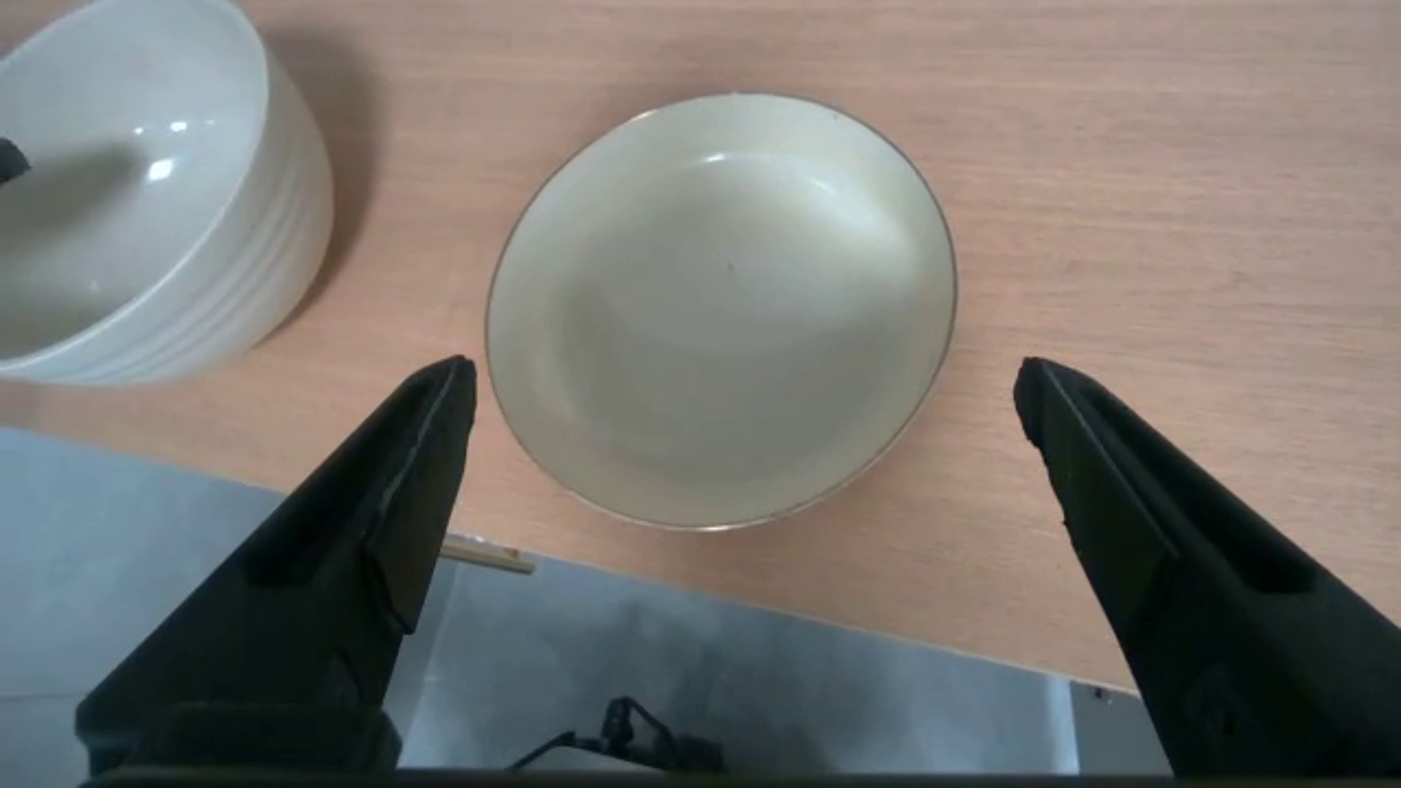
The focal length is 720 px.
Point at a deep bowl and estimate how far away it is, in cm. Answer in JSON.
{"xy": [132, 198], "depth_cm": 28.6}
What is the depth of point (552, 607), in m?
1.015
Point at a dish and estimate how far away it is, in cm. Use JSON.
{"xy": [723, 307], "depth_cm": 22.9}
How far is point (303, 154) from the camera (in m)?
0.240
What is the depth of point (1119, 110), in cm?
22.9
